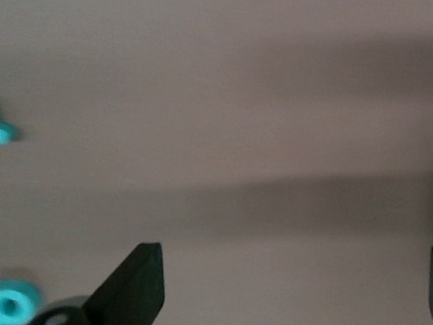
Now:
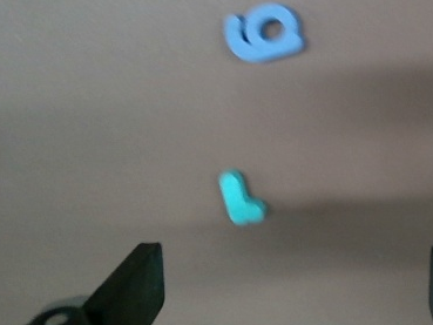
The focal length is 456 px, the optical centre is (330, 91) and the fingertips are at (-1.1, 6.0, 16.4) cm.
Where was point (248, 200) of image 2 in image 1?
out of view
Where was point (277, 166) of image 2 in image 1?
[24, 92]
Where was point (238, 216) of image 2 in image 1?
out of view
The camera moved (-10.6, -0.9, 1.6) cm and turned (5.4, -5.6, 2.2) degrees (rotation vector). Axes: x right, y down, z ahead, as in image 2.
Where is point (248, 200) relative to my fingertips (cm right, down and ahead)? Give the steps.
Same point in image 1: out of view, so can't triangulate
Depth by eye ≈ 22.2 cm
Right of the camera = (x − centre x) × depth / focal length = (248 − 330) × 22.2 / 456 = -4.0 cm
Down from the camera = (y − centre y) × depth / focal length = (200 − 91) × 22.2 / 456 = 5.3 cm
From the fingertips = (right, down, depth) − fingertips = (-4.0, 5.3, 22.2) − (-1.1, 6.0, 16.4) = (-2.9, -0.7, 5.8) cm
Between the fingers? no
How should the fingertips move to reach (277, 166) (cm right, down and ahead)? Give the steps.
Same point in image 1: (24, 92)
Lens distortion: small
With the camera's turn undone = (24, 92) rotated by (-5.4, 5.6, -2.2) degrees = (84, 144)
Shift in x = 84 − 277 = -193 px
Pixels from centre = 84 − 330 = -246 px
Depth = (focal length × move right − pixels from centre × move ahead) / shift = (456 × (-10.6) − (-246) × 1.6) / (-193) = (-4833.6 − (-393.6)) / (-193) = -4440 / (-193) = 23.0 cm
Right of the camera = (x − centre x) × depth / focal length = (277 − 330) × 23.0 / 456 = -2.7 cm
Down from the camera = (y − centre y) × depth / focal length = (166 − 91) × 23.0 / 456 = 3.8 cm
From the fingertips = (right, down, depth) − fingertips = (-2.7, 3.8, 23.0) − (-1.1, 6.0, 16.4) = (-1.6, -2.2, 6.6) cm
Between the fingers? no
